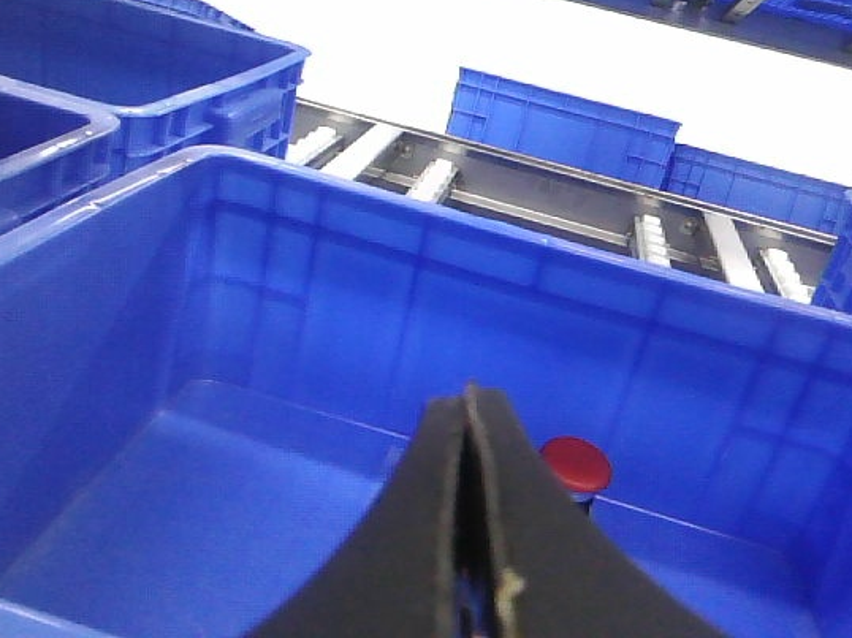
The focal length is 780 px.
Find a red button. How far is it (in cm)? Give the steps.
Position in the image: (580, 464)
Endpoints: (558, 437), (600, 489)
Size in the image = sqrt((600 - 558)**2 + (489 - 437)**2) = 67 px
True size ~ 3.5 cm
Depth = focal length * true size / size in the image = 780 * 3.5 / 67 = 40.7 cm
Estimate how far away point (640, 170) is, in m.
1.503
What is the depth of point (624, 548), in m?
0.460
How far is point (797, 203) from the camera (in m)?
1.780
